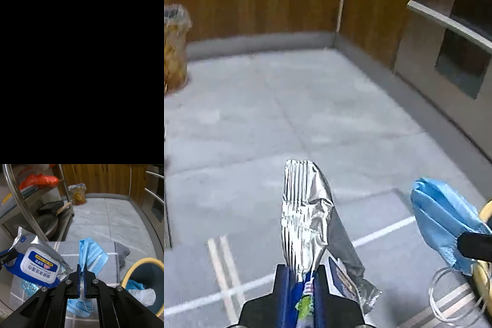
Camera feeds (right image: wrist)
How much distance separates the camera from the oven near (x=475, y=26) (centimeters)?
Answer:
71.1 centimeters.
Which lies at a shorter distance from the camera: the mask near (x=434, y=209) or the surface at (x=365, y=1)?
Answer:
The mask near (x=434, y=209).
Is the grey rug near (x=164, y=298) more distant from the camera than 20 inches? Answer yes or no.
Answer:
No.
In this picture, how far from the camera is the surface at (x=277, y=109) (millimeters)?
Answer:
983 millimeters.
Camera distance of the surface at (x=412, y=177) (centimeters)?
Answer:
82.4 centimeters.
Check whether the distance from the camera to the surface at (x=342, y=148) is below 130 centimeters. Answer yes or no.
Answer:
Yes.
